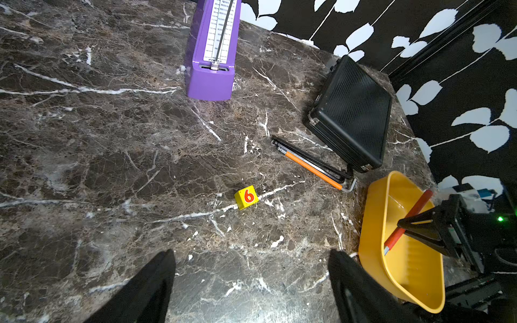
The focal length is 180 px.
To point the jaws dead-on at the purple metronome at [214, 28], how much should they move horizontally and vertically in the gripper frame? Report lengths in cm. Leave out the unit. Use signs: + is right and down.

[-6.3, -12.8]

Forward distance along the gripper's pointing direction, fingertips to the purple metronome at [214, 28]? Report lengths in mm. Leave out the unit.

273

